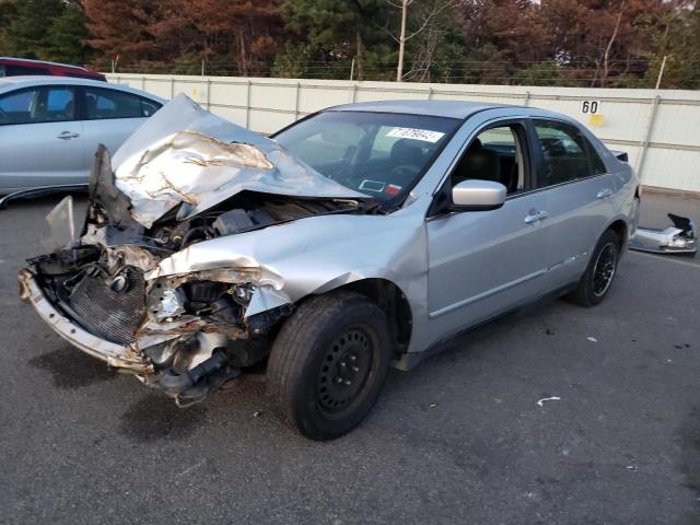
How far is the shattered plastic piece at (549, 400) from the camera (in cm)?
353.9
